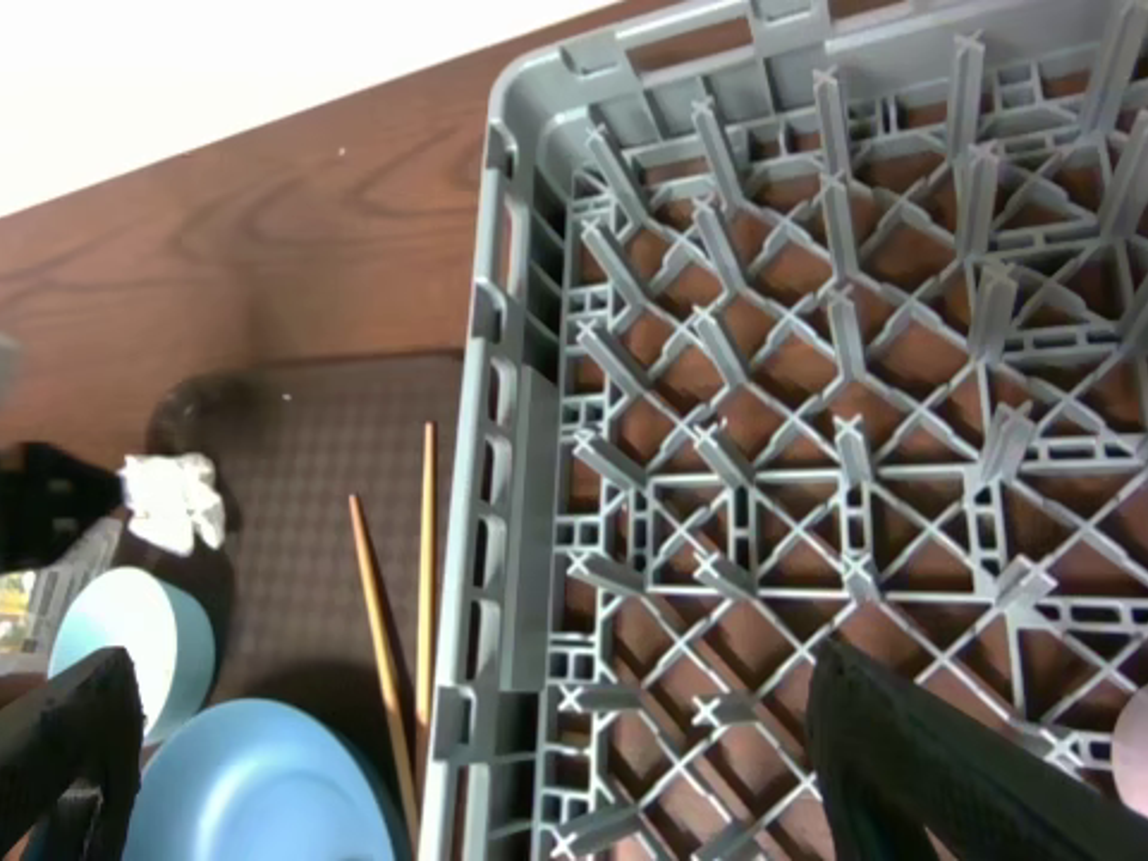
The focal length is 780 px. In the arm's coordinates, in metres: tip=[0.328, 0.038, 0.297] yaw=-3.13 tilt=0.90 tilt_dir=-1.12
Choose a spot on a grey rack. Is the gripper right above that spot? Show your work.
Grey rack: pixel (1010, 300)
Spot straight below the gripper: (801, 717)
Offset right in the image ≈ 0.100 m
Offset up in the image ≈ 0.145 m
Image right, in the arm's axes = (cos(yaw), sin(yaw)) = (cos(-3.13), sin(-3.13)) = (-1.000, -0.012)
Image up, in the arm's axes = (-sin(yaw), cos(yaw)) = (0.012, -1.000)
Move = offset right × image right + offset up × image up = 0.100 × (-1.000, -0.012) + 0.145 × (0.012, -1.000) = (-0.098, -0.146) m
New position = tip + move = (0.328, 0.038) + (-0.098, -0.146) = (0.230, -0.108) m
Length of the move = √((-0.098)² + (-0.146)²) = 0.176 m
Lined up (within 0.02 m)? 0.176 ≥ 0.02, so no
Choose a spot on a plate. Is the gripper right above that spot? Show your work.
Plate: pixel (257, 792)
Spot straight below the gripper: (801, 717)
Offset right in the image ≈ -0.308 m
Offset up in the image ≈ -0.044 m
Image right, in the arm's axes = (cos(yaw), sin(yaw)) = (cos(-3.13), sin(-3.13)) = (-1.000, -0.012)
Image up, in the arm's axes = (-sin(yaw), cos(yaw)) = (0.012, -1.000)
Move = offset right × image right + offset up × image up = -0.308 × (-1.000, -0.012) + (-0.044) × (0.012, -1.000) = (0.307, 0.048) m
New position = tip + move = (0.328, 0.038) + (0.307, 0.048) = (0.635, 0.086) m
Length of the move = √(0.307² + 0.048²) = 0.311 m
Lined up (within 0.02 m)? 0.311 ≥ 0.02, so no
